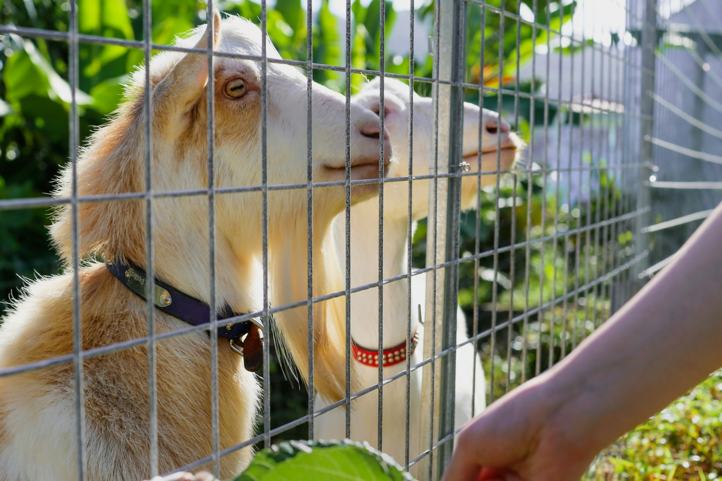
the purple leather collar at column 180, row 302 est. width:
25 millimetres.
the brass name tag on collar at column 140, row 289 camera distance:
985 millimetres.
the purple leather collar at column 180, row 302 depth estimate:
1004 millimetres.
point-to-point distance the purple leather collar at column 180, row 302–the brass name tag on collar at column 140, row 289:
44 millimetres.
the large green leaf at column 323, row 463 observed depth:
693 millimetres.
